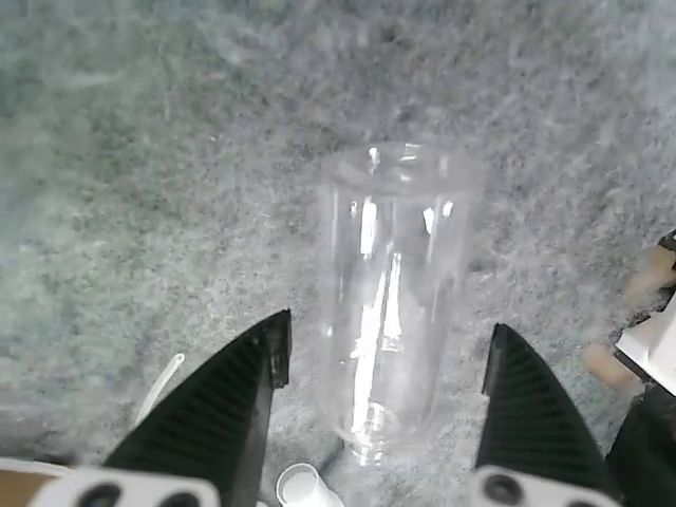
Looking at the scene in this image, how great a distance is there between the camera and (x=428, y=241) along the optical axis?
16.9cm

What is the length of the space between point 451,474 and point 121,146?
8.13 inches

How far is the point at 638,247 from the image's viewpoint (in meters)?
0.198

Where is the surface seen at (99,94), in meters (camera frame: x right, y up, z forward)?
(-0.063, 0.041, 0.122)

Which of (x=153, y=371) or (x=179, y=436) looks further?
(x=153, y=371)

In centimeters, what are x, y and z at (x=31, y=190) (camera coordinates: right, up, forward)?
(-8.4, 1.7, 12.7)

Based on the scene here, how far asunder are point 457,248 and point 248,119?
86 mm

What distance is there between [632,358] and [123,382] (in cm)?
21.8

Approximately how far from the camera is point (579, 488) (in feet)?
0.254

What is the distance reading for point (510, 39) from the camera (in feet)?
0.476

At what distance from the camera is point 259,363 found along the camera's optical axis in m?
0.109

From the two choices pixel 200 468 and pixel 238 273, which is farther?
pixel 238 273

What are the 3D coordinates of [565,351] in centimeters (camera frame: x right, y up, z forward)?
(9.9, -4.4, 21.7)

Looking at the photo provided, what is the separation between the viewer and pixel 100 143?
0.127 metres

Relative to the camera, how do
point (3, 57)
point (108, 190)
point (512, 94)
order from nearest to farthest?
1. point (3, 57)
2. point (108, 190)
3. point (512, 94)

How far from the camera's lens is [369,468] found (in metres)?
0.214

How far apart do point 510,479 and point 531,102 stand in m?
0.122

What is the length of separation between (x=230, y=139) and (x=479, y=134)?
79 millimetres

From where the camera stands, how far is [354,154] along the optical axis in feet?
0.485

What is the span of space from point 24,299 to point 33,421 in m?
0.047

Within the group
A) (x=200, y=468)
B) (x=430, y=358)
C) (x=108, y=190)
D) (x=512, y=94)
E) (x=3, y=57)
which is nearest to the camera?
(x=200, y=468)

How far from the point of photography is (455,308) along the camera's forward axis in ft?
0.613

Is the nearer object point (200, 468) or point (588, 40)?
point (200, 468)
